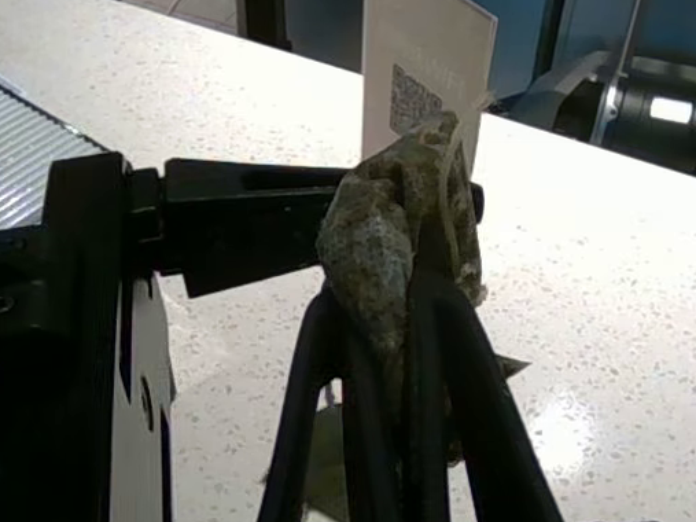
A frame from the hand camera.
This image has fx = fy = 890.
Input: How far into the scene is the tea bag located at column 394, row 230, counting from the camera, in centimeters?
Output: It's roughly 12.0 centimeters from the lens.
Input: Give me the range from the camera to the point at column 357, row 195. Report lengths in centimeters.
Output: Roughly 12.2 centimeters from the viewpoint.
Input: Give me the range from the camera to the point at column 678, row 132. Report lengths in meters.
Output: Maybe 1.252 meters.
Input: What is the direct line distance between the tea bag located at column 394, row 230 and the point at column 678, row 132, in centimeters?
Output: Around 122.9 centimeters, point to point.
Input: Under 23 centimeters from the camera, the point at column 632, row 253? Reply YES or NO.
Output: NO
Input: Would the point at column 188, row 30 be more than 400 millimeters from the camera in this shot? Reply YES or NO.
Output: YES
